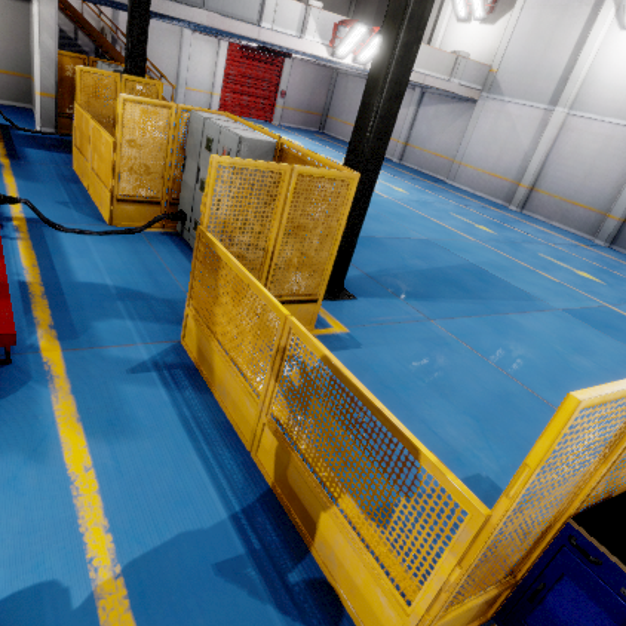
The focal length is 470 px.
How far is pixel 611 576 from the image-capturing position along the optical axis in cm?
280

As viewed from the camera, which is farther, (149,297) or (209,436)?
(149,297)

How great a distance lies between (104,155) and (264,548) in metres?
7.75

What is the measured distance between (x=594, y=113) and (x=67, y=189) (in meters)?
19.1

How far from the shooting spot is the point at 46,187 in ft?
31.2

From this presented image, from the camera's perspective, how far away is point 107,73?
1076 centimetres

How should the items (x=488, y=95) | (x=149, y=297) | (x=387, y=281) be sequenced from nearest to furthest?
(x=149, y=297), (x=387, y=281), (x=488, y=95)

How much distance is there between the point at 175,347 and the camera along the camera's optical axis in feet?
18.4

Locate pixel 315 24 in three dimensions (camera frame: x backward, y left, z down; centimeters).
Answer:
(-1729, 2, -1014)

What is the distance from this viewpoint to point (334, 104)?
1259 inches

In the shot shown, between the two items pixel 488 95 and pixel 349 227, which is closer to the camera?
pixel 349 227

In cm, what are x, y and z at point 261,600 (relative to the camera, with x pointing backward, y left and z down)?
(-318, 36, 199)

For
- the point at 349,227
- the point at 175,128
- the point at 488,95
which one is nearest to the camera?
the point at 349,227

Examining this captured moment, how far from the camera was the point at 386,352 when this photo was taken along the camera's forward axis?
694 cm

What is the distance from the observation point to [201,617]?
2.95 metres

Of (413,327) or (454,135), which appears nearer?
(413,327)

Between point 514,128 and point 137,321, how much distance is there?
2104 cm

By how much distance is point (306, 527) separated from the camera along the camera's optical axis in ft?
12.2

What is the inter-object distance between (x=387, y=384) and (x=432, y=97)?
23443 mm

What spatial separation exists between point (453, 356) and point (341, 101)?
27.9m

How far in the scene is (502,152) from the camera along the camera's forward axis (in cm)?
2249

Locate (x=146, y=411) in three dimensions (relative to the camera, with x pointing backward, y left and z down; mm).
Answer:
(-4487, 1653, 976)

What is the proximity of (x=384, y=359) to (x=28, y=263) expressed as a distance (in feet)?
17.3
